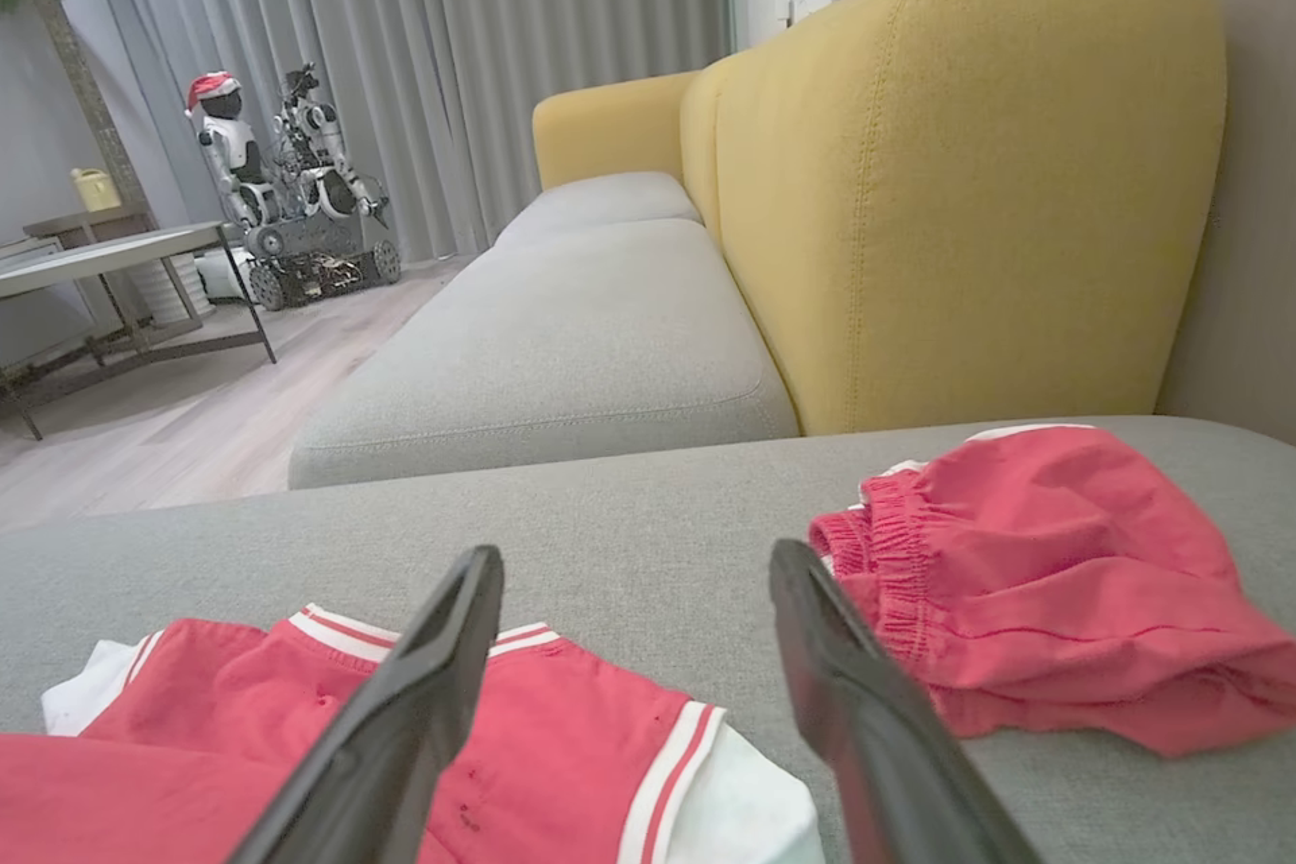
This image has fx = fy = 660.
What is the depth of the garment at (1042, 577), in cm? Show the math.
True size ≈ 14.9 cm
Edges: (945, 454), (1180, 753)
Size in the image = √((1180 - 945)² + (753 - 454)²) = 380 px
Depth = focal length × true size / size in the image = 660 × 14.9 / 380 = 25.9 cm
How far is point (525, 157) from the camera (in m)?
3.542
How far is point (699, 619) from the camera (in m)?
0.320
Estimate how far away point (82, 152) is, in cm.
293.9
